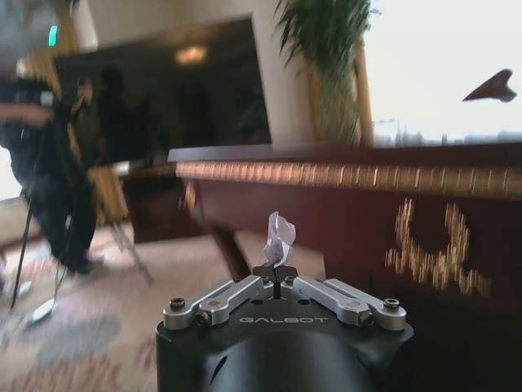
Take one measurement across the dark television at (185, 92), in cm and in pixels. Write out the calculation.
Real span ≈ 131.8 cm
Endpoints: (95, 108), (260, 80)
Span in the image = √((260 − 95)² + (108 − 80)²) = 167 px
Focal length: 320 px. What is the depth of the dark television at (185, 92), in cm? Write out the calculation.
Depth = focal length × real span / span in the image = 320 × 131.8 / 167 = 252.6 cm
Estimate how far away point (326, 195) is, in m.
0.393
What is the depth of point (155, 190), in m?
2.550
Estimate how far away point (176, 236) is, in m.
2.610
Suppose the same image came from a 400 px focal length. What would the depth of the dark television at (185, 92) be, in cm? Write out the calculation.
Depth = focal length × real span / span in the image = 400 × 131.8 / 167 = 315.7 cm
